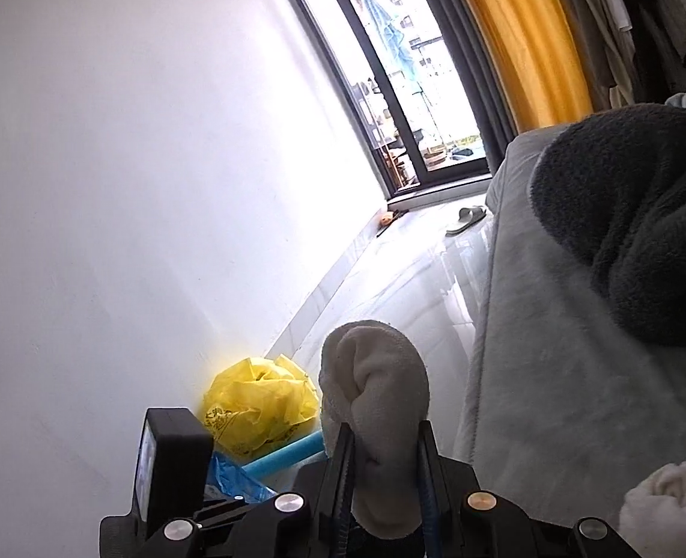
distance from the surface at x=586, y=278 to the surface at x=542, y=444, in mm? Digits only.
207
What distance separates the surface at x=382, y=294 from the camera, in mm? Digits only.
1456
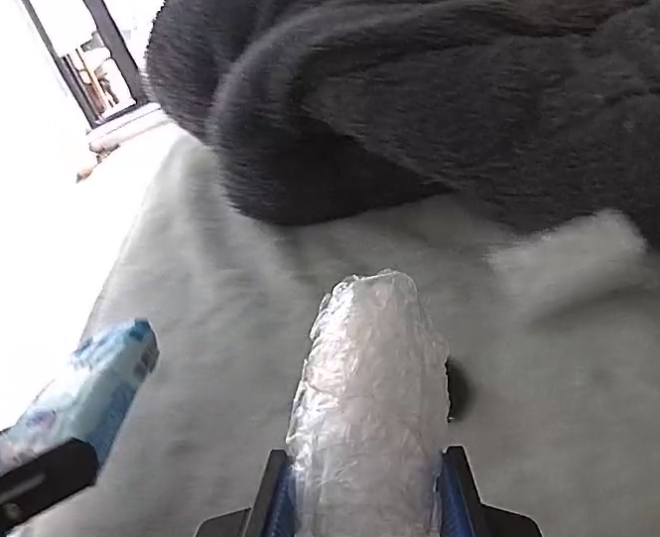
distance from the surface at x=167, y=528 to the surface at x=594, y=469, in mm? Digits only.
158
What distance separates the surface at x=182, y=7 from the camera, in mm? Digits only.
392
